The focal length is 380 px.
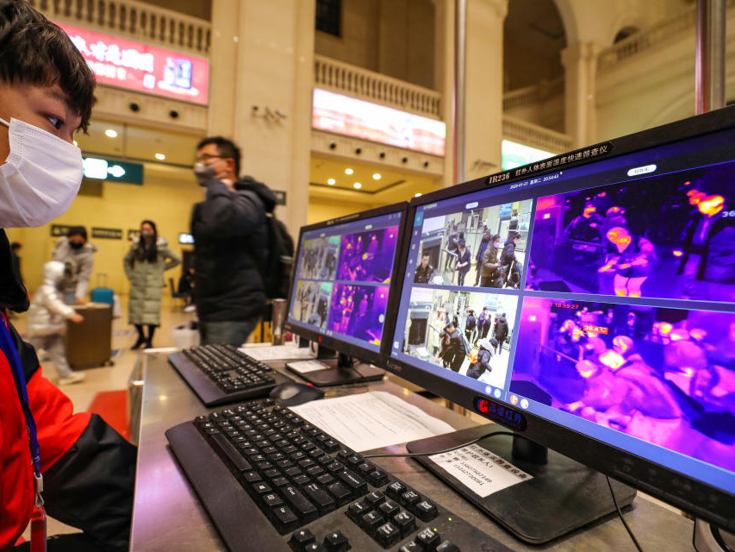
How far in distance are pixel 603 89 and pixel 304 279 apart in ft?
30.0

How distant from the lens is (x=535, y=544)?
0.42 metres

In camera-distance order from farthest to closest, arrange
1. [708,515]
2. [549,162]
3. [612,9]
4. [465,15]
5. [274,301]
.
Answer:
[612,9], [274,301], [465,15], [549,162], [708,515]

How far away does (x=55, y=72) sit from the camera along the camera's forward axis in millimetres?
645

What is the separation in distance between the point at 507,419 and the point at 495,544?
179mm

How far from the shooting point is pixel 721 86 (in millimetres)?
866

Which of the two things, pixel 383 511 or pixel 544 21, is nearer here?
pixel 383 511

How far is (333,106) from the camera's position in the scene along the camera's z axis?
17.8 feet

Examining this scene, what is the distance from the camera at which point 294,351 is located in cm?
141

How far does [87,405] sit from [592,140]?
9.27 m

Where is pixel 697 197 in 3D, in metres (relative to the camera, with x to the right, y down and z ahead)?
(0.34, -0.08, 0.40)

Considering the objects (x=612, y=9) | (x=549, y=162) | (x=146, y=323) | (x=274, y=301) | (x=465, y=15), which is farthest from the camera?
(x=612, y=9)

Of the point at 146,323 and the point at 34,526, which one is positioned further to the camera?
the point at 146,323

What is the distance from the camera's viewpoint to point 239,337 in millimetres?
1785

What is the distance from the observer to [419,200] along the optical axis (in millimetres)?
815

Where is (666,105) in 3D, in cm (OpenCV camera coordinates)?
(538, -307, 696)

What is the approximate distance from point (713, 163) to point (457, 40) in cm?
113

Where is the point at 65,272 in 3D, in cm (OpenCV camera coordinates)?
(-254, -3, 309)

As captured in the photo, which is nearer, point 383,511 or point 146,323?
point 383,511

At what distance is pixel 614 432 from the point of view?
0.42 meters

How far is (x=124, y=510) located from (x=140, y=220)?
9.90 metres

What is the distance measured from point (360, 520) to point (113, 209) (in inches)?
415

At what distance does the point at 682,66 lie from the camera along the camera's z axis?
6.77 metres
